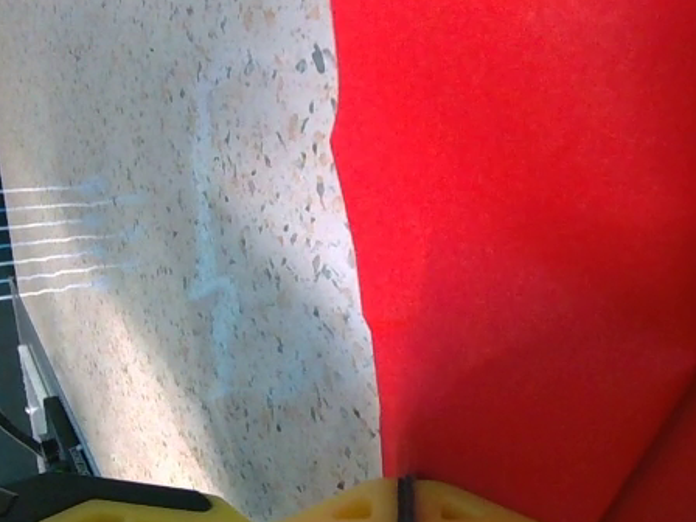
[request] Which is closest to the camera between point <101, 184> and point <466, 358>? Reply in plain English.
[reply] I'd say point <466, 358>.
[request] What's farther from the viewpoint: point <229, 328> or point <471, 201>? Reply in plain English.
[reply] My answer is point <229, 328>.
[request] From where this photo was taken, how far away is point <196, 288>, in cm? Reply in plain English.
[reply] I'd say 17.4 cm.
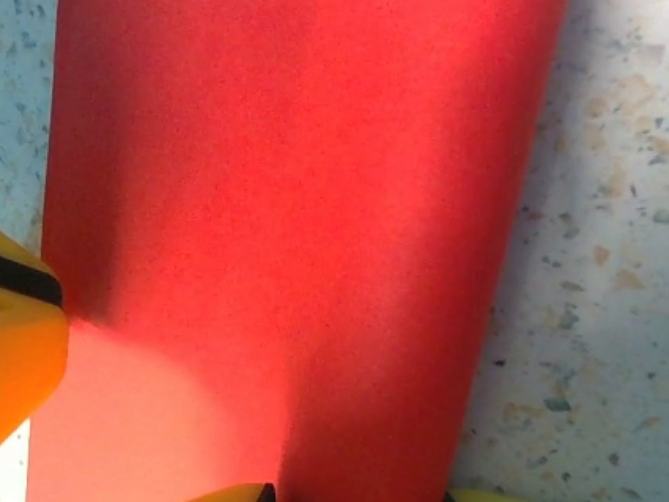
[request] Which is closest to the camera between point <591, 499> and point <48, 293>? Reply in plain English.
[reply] I'd say point <591, 499>.
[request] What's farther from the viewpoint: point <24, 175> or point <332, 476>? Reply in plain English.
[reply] My answer is point <24, 175>.
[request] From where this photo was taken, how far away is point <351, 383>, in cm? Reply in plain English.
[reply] I'd say 8.2 cm.
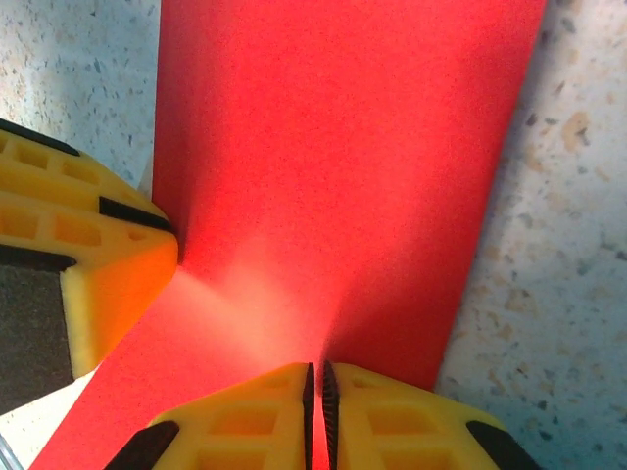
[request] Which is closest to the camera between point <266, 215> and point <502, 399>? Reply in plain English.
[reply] I'd say point <502, 399>.
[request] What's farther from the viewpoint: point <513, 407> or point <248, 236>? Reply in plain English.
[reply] My answer is point <248, 236>.
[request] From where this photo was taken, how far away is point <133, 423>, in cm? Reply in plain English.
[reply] I'd say 14.6 cm.
